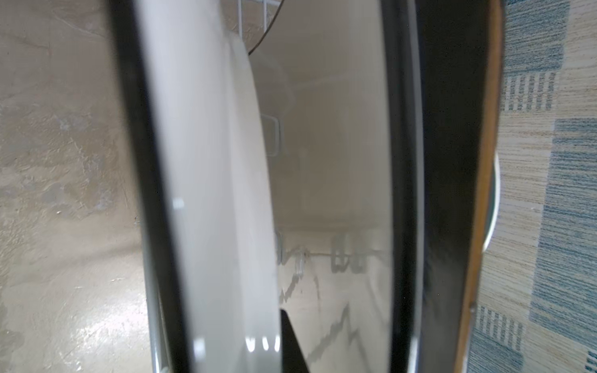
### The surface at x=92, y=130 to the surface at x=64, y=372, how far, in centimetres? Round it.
Around 19 centimetres

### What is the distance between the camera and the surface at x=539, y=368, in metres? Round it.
Around 0.69 metres

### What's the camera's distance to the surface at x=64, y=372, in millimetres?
Around 201 millimetres

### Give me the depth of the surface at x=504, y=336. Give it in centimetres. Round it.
Around 73 centimetres

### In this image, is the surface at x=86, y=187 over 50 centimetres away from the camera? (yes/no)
No

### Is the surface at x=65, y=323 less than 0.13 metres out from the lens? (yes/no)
No

